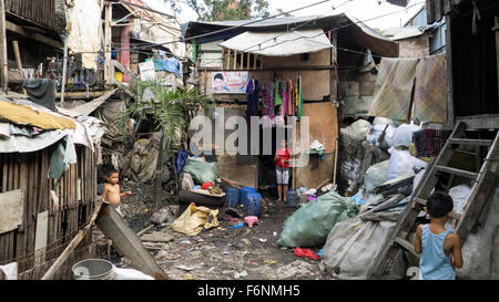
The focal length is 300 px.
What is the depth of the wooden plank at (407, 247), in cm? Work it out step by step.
Edge pixels: (395, 238), (420, 255)
Real span ≈ 34.7 cm
Apparent span = √((420 − 395)² + (255 − 238)²) = 30 px
Distance = focal length × real span / apparent span = 300 × 34.7 / 30 = 347.0 cm
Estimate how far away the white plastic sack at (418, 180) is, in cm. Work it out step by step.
Edge pixels: (425, 168), (412, 193)
Real span ≈ 41.8 cm
Apparent span = √((425 − 412)² + (193 − 168)²) = 28 px
Distance = focal length × real span / apparent span = 300 × 41.8 / 28 = 447.9 cm
